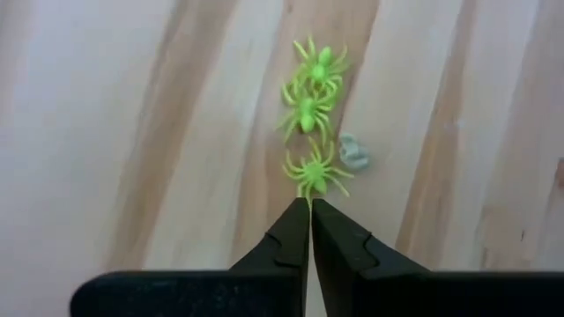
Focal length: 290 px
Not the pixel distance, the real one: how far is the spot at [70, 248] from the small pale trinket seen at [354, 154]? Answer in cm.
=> Just about 12 centimeters.
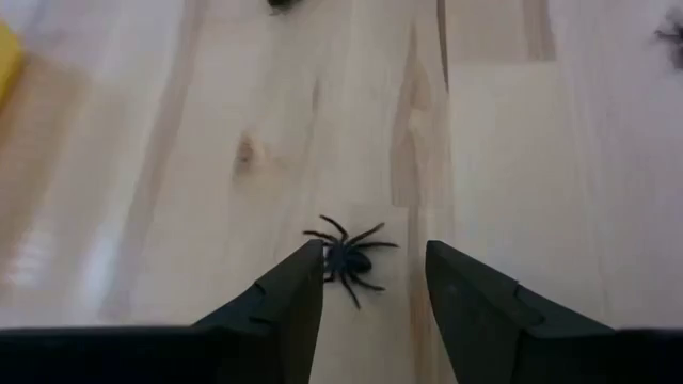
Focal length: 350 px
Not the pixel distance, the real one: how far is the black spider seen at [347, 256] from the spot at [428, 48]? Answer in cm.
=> Just about 10 centimeters.
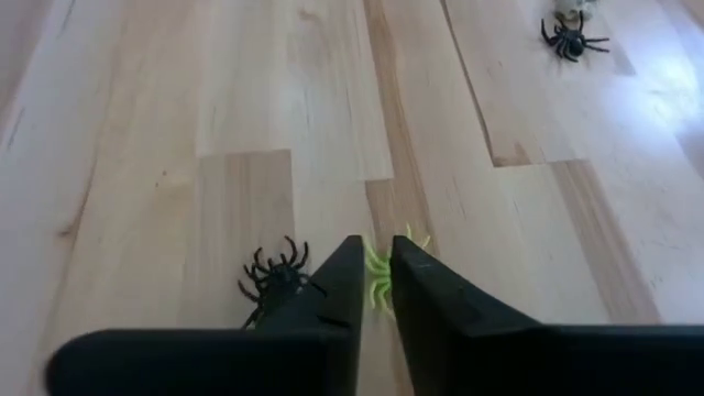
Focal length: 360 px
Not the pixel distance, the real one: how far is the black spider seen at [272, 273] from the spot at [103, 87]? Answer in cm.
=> Just about 13 centimeters.
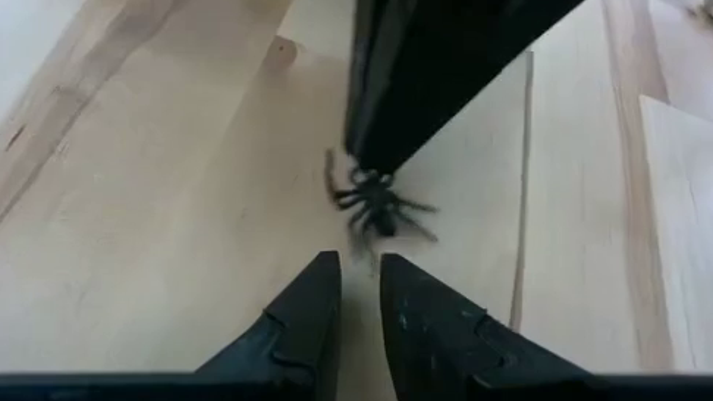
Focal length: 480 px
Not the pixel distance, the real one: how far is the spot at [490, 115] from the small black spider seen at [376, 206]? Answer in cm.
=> Just about 6 centimeters.
